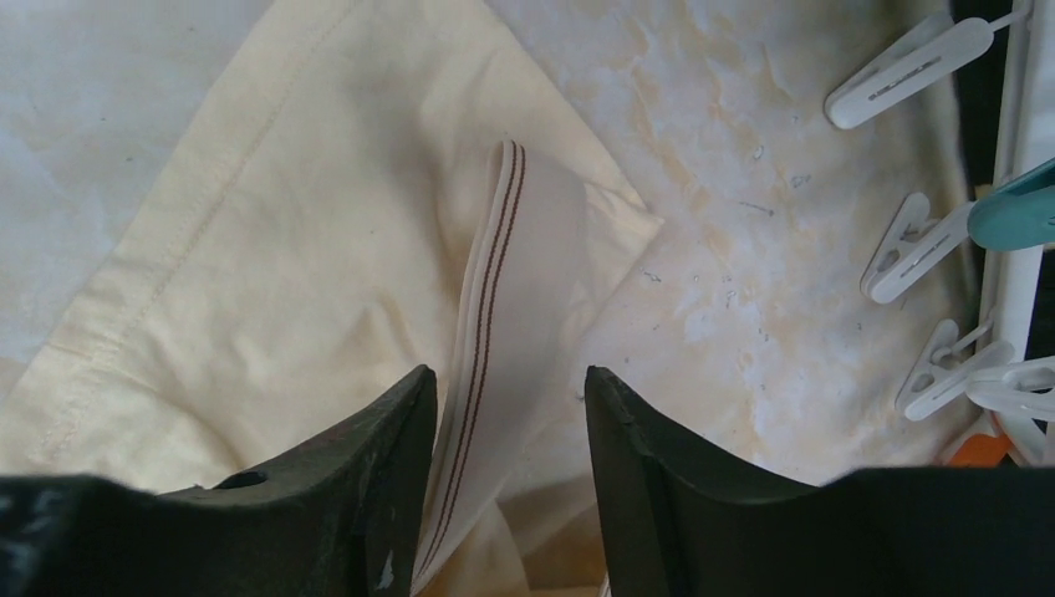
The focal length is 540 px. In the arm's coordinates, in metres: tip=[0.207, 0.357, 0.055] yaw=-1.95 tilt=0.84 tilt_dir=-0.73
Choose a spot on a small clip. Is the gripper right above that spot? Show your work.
Small clip: at (1009, 388)
Where the gripper would land: (486, 358)
Offset right in the picture ~ 0.239 m
Offset up in the picture ~ -0.026 m
Picture right, in the arm's axes = (cos(yaw), sin(yaw)) = (cos(-1.95), sin(-1.95)) = (-0.370, -0.929)
Picture up, in the arm's axes = (-sin(yaw), cos(yaw)) = (0.929, -0.370)
Move = offset right * picture right + offset up * picture up = 0.239 * (-0.370, -0.929) + (-0.026) * (0.929, -0.370) = (-0.113, -0.212) m
New position = tip + move = (0.207, 0.357) + (-0.113, -0.212) = (0.094, 0.145) m
Length of the move = sqrt((-0.113)**2 + (-0.212)**2) = 0.240 m
Lined up (within 0.02 m)? 0.240 >= 0.02, so no
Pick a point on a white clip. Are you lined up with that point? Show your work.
White clip: at (921, 239)
Where the gripper would land: (486, 358)
Offset right in the picture ~ 0.208 m
Offset up in the picture ~ 0.041 m
Picture right, in the arm's axes = (cos(yaw), sin(yaw)) = (cos(-1.95), sin(-1.95)) = (-0.370, -0.929)
Picture up, in the arm's axes = (-sin(yaw), cos(yaw)) = (0.929, -0.370)
Move = offset right * picture right + offset up * picture up = 0.208 * (-0.370, -0.929) + 0.041 * (0.929, -0.370) = (-0.039, -0.208) m
New position = tip + move = (0.207, 0.357) + (-0.039, -0.208) = (0.168, 0.149) m
Length of the move = sqrt((-0.039)**2 + (-0.208)**2) = 0.212 m
Lined up (within 0.02 m)? 0.212 >= 0.02, so no
